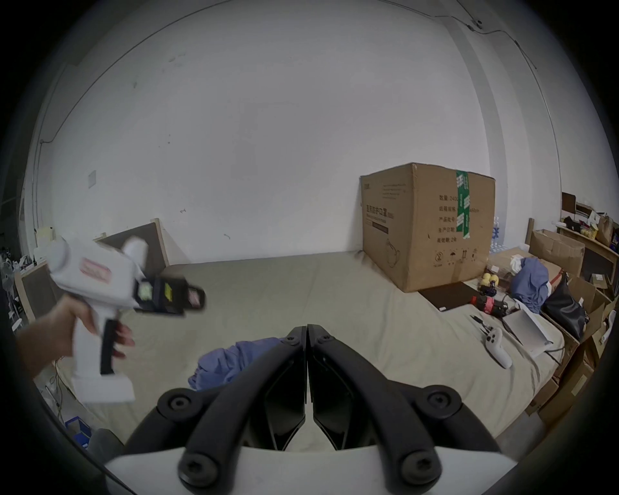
What's nearer the camera in this picture, the surface at 344,294 or the surface at 211,196?
The surface at 344,294.
Give the depth of the surface at 199,257 relative to the camera. Report lengths in centimetres.
119.9cm.
Is the surface at 307,144 further back in the scene than the surface at 447,363? Write 1 for yes and 0 for no.
1
